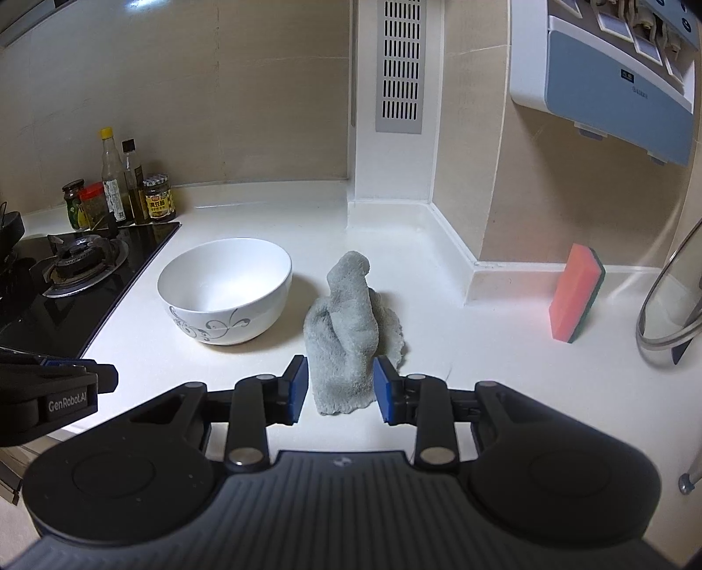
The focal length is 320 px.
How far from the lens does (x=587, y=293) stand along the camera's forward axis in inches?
12.18

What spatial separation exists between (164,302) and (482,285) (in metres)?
0.384

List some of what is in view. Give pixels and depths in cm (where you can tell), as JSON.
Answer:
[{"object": "crumpled grey cloth", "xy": [347, 325], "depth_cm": 32.1}, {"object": "glass lid", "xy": [667, 307]}]

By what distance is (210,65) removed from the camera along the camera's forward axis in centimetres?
55.3

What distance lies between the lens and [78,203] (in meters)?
0.613

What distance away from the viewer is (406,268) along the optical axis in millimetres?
506

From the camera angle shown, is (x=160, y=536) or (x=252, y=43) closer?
(x=160, y=536)

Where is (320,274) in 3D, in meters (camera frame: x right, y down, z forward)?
(-0.028, -0.013, 0.492)

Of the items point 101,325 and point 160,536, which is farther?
point 101,325

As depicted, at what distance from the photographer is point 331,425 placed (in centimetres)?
27.4

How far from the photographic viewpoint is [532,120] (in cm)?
29.4

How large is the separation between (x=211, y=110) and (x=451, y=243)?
0.571 metres

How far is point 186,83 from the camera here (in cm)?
56.9

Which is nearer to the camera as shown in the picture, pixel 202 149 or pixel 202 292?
pixel 202 292

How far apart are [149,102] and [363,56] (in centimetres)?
49.9

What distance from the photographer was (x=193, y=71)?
55.5 centimetres

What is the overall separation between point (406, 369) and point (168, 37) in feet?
2.618

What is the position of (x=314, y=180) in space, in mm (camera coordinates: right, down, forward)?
(-54, -229, 710)
